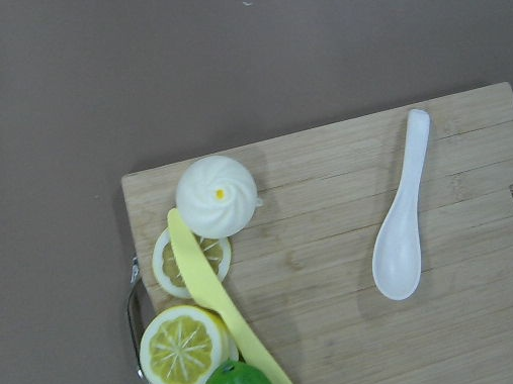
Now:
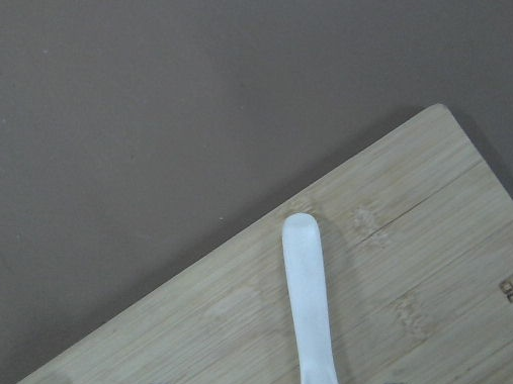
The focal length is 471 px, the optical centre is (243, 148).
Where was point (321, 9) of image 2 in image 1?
[456, 12]
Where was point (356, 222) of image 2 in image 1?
[445, 126]
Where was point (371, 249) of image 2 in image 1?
[449, 143]
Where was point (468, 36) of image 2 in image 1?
out of view
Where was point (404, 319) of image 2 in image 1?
[455, 186]
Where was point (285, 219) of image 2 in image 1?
[410, 110]
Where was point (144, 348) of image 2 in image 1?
[311, 151]
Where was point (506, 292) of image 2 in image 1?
[512, 191]
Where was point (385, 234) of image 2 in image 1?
[458, 138]
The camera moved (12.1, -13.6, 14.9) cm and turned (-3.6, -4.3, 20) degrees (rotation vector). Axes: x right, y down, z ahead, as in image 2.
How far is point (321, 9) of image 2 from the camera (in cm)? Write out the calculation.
Same point in image 1: (456, 12)
Lens distortion: small
Without the rotation = (456, 12) rotated by (3.6, 4.3, -20) degrees = (436, -101)
Shift in x = 436 − 321 = 115 px
Pixels from centre = 436 − 243 = 193 px
Depth = (focal length × move right − pixels from centre × move ahead) ÷ shift = (471 × 12.1 − 193 × 14.9) ÷ 115 = (5699.1 − 2875.7) ÷ 115 = 2823.4 ÷ 115 = 24.6 cm
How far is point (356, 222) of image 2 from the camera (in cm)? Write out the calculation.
Same point in image 1: (445, 126)
Lens distortion: small
Without the rotation = (445, 126) rotated by (3.6, 4.3, -20) degrees = (464, 18)
Shift in y = 18 − 222 = -204 px
Pixels from centre = 18 − 148 = -130 px
Depth = (focal length × move down − pixels from centre × move ahead) ÷ shift = (471 × (-13.6) − (-130) × 14.9) ÷ (-204) = (-6405.6 − (-1937)) ÷ (-204) = -4468.6 ÷ (-204) = 21.9 cm
